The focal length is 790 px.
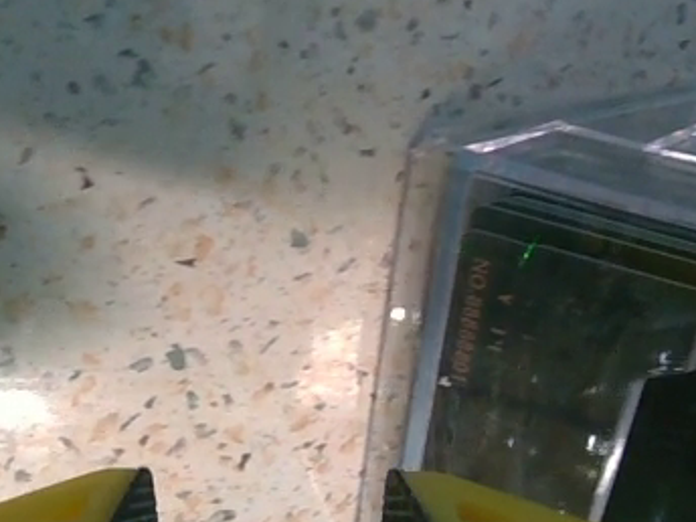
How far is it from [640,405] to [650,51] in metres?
0.074

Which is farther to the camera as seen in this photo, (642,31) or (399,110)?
(642,31)

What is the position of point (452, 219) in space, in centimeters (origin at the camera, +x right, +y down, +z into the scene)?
(1.8, -0.7, 13.8)

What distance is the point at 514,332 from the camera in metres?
0.139

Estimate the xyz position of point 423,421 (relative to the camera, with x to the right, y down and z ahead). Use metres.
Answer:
(0.014, 0.030, 0.155)

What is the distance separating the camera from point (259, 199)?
11.7cm

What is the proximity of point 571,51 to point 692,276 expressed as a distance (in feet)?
0.162

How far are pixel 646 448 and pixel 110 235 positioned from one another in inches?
3.70

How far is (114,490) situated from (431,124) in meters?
0.081

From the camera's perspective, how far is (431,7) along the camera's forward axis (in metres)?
0.123

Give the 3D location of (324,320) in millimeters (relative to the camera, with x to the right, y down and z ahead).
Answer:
(-4, 10, 137)

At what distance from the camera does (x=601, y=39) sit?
15.3 centimetres

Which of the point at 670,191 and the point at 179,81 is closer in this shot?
the point at 179,81

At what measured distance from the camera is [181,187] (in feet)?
0.352

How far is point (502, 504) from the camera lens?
8.2cm

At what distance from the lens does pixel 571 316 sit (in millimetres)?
134

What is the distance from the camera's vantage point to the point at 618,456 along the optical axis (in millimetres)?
140

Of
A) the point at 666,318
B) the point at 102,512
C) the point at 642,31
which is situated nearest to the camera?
the point at 102,512

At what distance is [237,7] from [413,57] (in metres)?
0.034

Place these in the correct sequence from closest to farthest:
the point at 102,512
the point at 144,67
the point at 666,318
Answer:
the point at 102,512
the point at 144,67
the point at 666,318

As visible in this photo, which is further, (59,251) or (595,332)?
(595,332)

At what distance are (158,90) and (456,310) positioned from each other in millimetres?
69

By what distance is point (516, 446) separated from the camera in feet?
0.483
